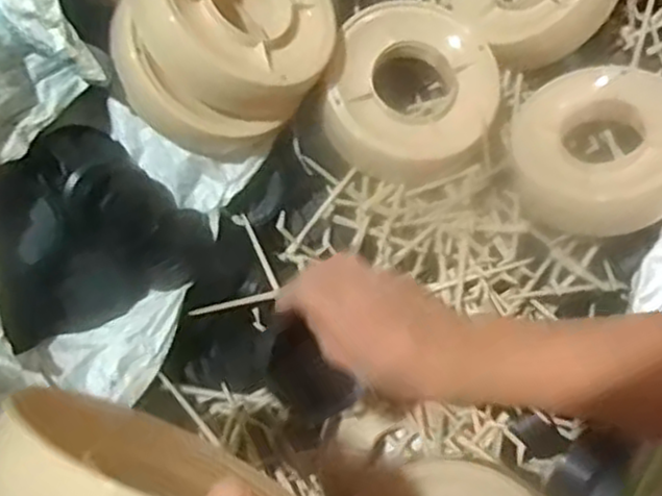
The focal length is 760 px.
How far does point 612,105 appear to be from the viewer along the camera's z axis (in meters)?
0.642

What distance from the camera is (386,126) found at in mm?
657

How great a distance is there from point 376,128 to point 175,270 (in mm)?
207

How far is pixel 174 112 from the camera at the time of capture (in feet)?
2.051

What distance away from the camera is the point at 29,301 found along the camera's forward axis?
2.090ft

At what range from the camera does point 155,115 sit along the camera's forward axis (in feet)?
2.077

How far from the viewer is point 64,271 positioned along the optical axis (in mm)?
666

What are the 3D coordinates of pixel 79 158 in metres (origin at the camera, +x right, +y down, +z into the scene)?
(-0.202, -0.069, 0.647)

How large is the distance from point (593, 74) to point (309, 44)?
237 mm

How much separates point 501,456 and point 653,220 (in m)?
0.235

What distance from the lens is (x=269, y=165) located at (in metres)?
0.694

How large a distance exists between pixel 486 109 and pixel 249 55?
0.657 feet

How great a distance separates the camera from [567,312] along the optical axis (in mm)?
665

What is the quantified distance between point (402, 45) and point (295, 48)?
4.44 inches

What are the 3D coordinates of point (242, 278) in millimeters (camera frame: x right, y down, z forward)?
(-76, 29, 674)

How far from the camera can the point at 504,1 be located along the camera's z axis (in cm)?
69.9

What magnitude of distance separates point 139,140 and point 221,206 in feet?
0.295

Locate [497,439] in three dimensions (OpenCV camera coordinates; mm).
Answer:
(139, 159, 609)
